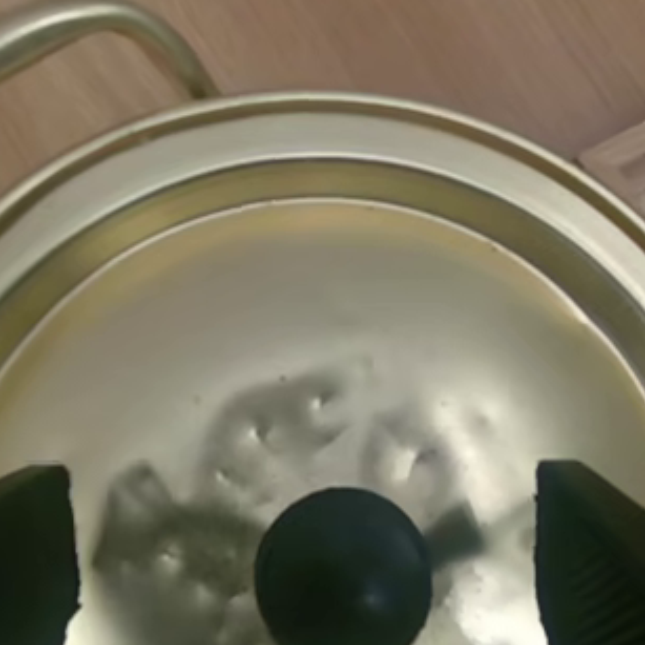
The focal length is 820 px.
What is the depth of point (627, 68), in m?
0.252
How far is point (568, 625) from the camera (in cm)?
10.2
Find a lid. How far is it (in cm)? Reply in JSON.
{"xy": [246, 305], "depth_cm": 14.9}
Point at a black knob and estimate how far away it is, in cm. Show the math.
Position in the image: (341, 562)
Edges: (256, 591), (429, 574)
Size in the image = sqrt((429 - 256)^2 + (591 - 574)^2) = 174 px
True size ≈ 2.6 cm
Distance = focal length * true size / size in the image = 820 * 2.6 / 174 = 12.3 cm
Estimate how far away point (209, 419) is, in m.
0.140
